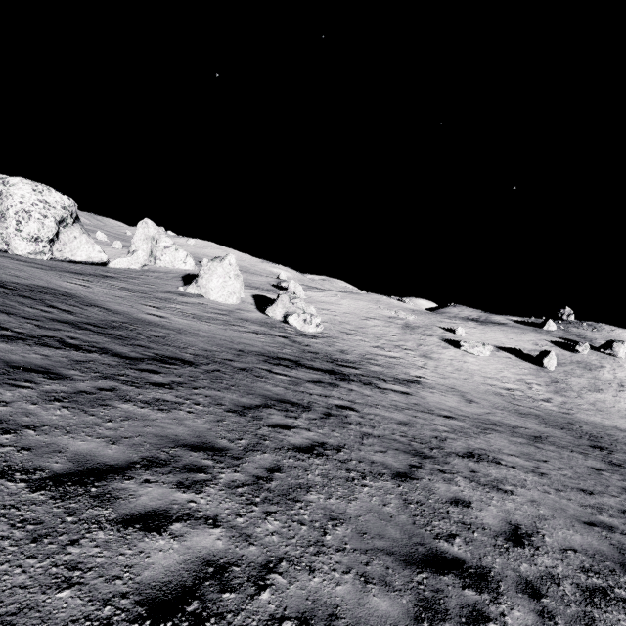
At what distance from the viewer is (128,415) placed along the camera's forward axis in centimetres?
597

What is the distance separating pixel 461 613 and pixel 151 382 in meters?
7.47

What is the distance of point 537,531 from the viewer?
6.12 metres

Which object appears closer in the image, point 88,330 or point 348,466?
point 348,466

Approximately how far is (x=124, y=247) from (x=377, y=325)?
5438 centimetres

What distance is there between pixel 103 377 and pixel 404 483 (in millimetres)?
7239

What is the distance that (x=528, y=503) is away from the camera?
7.30m

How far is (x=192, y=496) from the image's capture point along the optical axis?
428 centimetres

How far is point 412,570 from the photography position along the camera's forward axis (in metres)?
4.12

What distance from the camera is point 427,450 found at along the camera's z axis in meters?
8.93

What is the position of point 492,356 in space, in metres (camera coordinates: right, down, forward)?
(21.24, 5.15, 37.03)

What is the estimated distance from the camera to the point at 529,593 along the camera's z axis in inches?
171

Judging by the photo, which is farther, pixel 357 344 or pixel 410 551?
pixel 357 344

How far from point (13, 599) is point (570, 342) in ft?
208

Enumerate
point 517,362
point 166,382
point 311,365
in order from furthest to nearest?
point 517,362, point 311,365, point 166,382

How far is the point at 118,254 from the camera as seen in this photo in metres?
56.6

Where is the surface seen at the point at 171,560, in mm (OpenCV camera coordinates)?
(-1464, 2568, 3242)

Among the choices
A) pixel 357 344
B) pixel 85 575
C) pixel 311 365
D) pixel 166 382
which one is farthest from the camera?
pixel 357 344

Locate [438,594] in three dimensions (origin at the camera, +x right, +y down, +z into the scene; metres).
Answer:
(1.55, 3.47, 3.86)

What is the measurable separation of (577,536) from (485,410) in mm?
12541

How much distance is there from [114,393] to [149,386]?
98cm

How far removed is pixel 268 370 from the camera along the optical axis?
12938 mm

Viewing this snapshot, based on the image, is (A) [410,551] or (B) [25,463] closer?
(B) [25,463]
